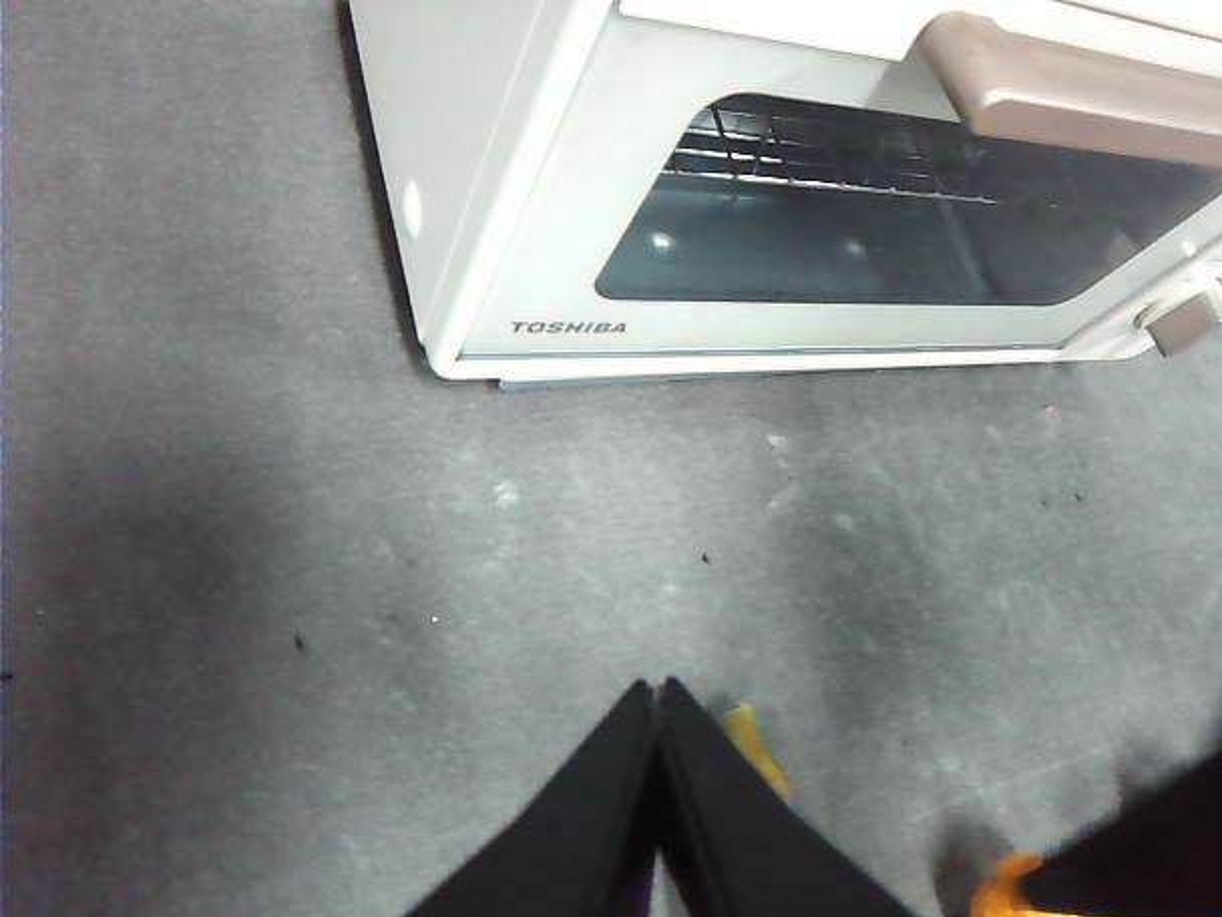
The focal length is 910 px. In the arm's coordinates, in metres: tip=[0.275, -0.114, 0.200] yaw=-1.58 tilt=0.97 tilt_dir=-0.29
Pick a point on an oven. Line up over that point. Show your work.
Oven: pixel (636, 186)
Going straight down, the gripper lands at: (429, 893)
Offset right in the image: about 0.010 m
Offset up in the image: about 0.155 m
Image right, in the arm's axes = (cos(yaw), sin(yaw)) = (cos(-1.58), sin(-1.58)) = (-0.009, -1.000)
Image up, in the arm's axes = (-sin(yaw), cos(yaw)) = (1.000, -0.009)
Move = offset right * image right + offset up * image up = 0.010 * (-0.009, -1.000) + 0.155 * (1.000, -0.009) = (0.155, -0.011) m
New position = tip + move = (0.275, -0.114) + (0.155, -0.011) = (0.430, -0.125) m
Distance to move = sqrt(0.155^2 + (-0.011)^2) = 0.155 m
Lined up already (within 0.02 m)? 0.155 >= 0.02, so no
